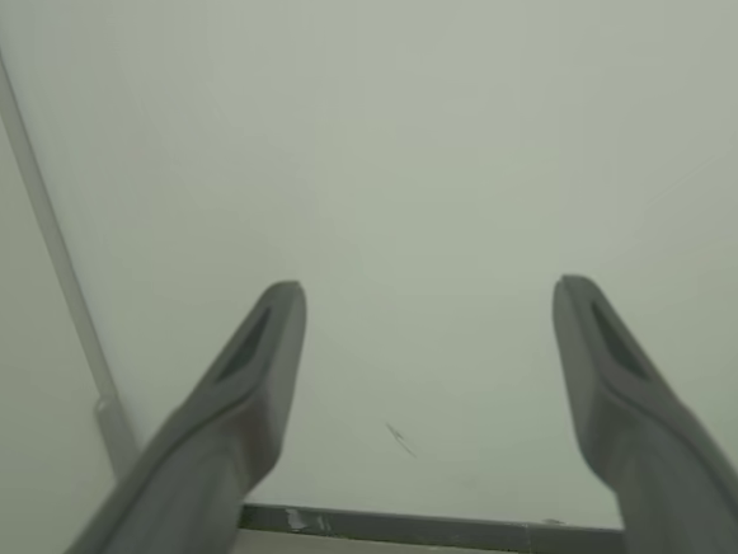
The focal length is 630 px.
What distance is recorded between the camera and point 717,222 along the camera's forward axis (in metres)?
0.653

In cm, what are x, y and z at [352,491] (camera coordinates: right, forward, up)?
(-2.7, 96.6, -33.4)

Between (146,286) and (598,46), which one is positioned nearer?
(598,46)

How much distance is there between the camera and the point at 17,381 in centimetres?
93.1

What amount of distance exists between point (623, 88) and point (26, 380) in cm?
89.0

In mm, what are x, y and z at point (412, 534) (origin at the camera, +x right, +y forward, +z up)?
(65, 945, -397)

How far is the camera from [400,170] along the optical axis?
2.511ft

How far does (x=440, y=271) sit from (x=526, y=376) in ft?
0.575

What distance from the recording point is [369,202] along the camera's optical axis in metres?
0.795

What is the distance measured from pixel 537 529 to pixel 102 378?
0.741m

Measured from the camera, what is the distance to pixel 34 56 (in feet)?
2.993

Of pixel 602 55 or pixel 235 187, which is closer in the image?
pixel 602 55

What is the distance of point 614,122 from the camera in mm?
660

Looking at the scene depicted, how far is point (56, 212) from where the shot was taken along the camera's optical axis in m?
1.002

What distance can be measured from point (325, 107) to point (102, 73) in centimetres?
33.0

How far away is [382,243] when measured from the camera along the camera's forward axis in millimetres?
806

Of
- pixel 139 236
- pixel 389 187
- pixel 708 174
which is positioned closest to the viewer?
pixel 708 174

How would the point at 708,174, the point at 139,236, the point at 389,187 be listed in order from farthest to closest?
the point at 139,236 > the point at 389,187 > the point at 708,174

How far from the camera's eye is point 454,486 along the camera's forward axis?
0.894 m

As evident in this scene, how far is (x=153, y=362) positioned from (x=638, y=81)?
805mm

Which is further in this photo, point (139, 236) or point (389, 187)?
point (139, 236)

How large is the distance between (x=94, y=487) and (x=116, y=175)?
50.7cm

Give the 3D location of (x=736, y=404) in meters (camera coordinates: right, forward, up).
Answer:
(0.427, 0.708, -0.148)
